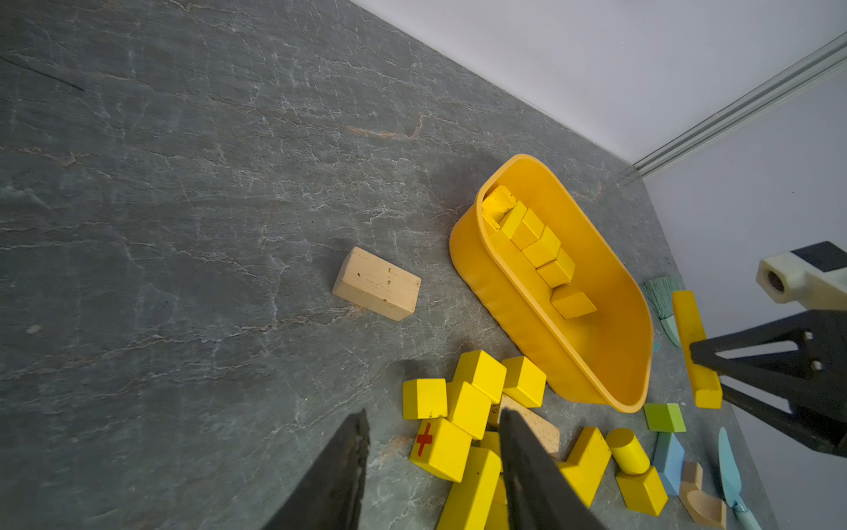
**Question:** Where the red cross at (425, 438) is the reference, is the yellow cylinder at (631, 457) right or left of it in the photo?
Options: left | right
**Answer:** right

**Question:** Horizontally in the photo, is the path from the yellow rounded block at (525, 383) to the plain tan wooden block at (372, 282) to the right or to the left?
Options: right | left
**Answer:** left

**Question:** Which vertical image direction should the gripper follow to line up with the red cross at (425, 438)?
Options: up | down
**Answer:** down

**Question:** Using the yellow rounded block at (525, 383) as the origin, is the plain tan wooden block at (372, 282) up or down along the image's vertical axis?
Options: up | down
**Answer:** up

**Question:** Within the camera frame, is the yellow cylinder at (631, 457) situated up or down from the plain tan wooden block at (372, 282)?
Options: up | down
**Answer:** down

